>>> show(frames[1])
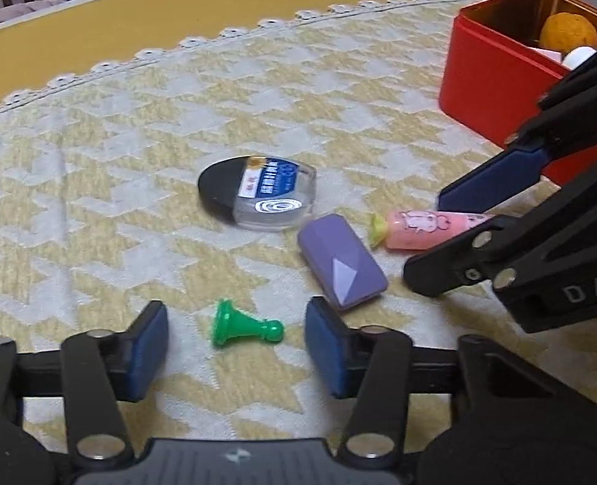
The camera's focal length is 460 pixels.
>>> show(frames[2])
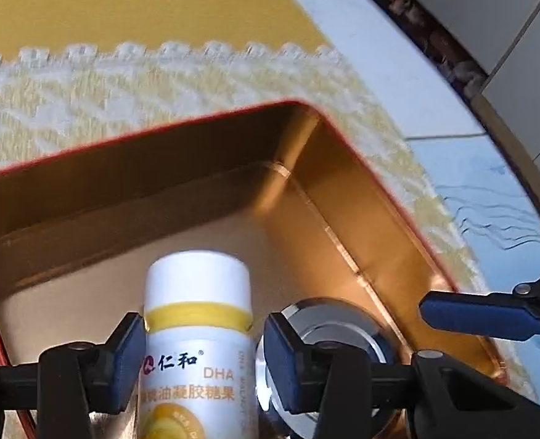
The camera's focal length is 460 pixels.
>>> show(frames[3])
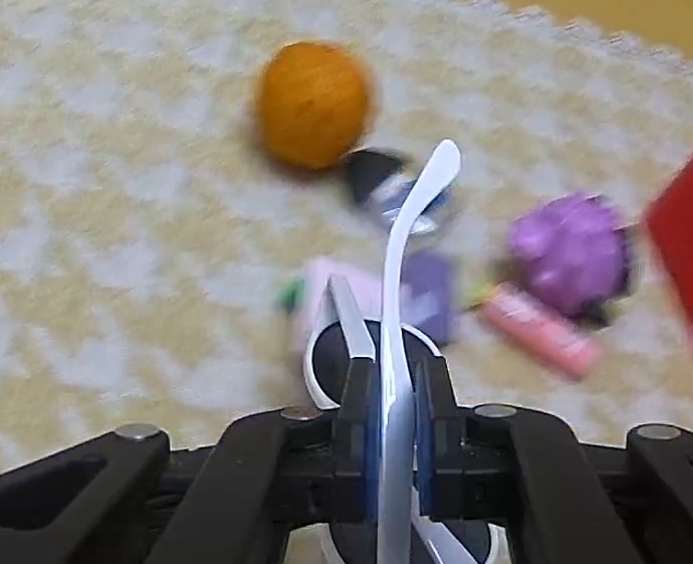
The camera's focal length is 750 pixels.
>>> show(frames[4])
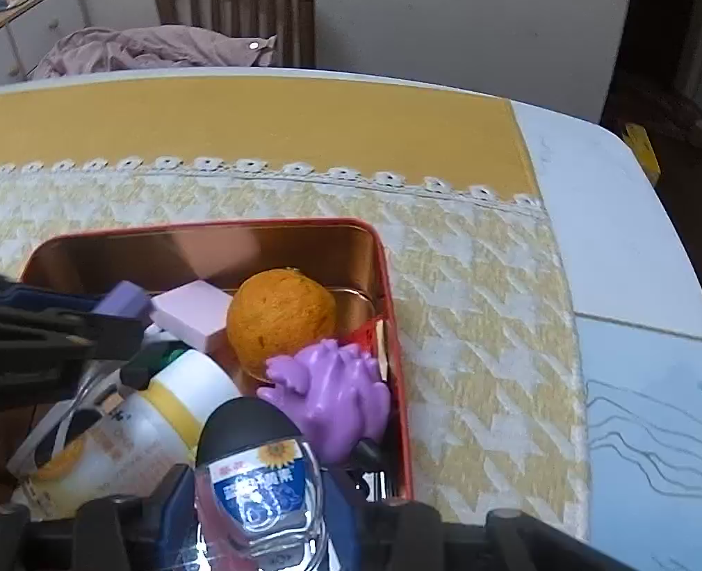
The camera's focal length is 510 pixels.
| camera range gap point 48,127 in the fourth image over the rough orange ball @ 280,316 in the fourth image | 9.1 in |
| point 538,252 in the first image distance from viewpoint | 4.2 in |
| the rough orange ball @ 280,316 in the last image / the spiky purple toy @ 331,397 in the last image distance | 2.0 in |
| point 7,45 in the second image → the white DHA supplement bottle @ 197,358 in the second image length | 10.5 in |
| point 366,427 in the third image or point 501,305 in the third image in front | point 366,427 in the third image |
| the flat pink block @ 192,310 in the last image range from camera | 9.9 in |
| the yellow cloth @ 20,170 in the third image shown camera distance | 11.6 in |
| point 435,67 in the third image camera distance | 15.8 in |
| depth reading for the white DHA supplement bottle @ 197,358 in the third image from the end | 6.1 in |
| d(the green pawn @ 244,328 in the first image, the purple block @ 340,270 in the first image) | 1.7 in |
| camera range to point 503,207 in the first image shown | 8.6 in |
